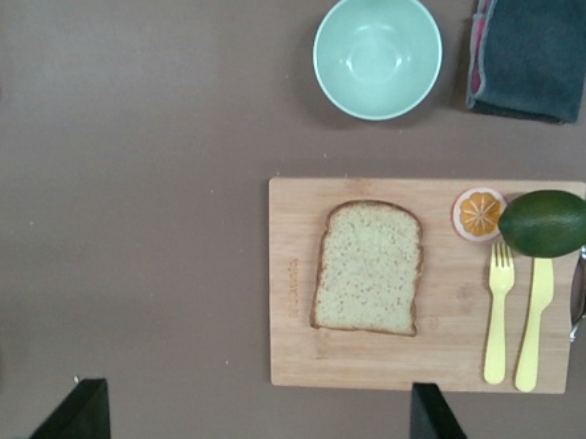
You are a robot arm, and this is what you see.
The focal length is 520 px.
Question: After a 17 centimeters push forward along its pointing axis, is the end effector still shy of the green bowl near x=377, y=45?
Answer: Yes.

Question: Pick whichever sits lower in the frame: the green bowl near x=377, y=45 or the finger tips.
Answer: The finger tips.

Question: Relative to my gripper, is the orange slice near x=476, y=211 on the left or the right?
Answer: Right.

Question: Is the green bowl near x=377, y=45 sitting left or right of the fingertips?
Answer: Right.

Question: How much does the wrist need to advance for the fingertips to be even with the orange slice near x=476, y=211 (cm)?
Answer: 37.1 centimeters.

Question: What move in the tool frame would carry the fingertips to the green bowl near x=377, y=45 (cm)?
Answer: Right 9.3 centimeters, up 18.1 centimeters and forward 37.7 centimeters.

